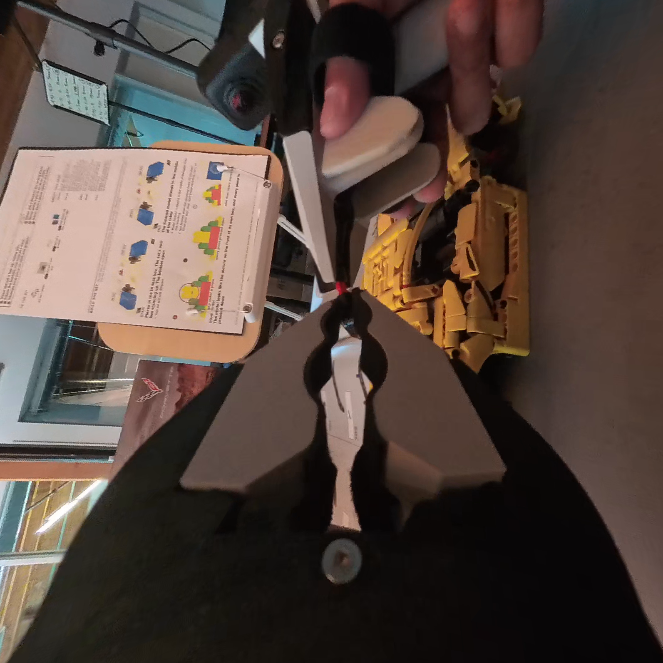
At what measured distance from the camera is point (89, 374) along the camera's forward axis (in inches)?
155.86

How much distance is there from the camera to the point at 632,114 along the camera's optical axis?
0.478 feet

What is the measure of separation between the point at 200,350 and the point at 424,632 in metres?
0.49

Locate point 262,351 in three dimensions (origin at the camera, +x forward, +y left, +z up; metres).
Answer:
(0.100, 0.020, -0.006)

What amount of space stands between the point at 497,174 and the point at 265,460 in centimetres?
24.6

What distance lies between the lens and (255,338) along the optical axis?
19.09 inches

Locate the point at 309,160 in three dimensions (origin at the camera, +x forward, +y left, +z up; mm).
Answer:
(142, 9, 73)

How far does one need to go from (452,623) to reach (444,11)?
200 millimetres

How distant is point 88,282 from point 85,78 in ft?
7.97

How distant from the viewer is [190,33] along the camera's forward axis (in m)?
4.18

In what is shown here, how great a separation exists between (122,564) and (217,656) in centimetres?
2.3

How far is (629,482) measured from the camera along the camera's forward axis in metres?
0.13

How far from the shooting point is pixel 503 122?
0.736 ft

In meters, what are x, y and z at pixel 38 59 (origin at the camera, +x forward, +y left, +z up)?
(3.335, 2.771, 2.604)

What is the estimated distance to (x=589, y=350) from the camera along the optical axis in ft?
0.49

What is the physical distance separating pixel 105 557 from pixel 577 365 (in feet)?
0.60

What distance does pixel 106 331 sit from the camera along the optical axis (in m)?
0.51

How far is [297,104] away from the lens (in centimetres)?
14.1
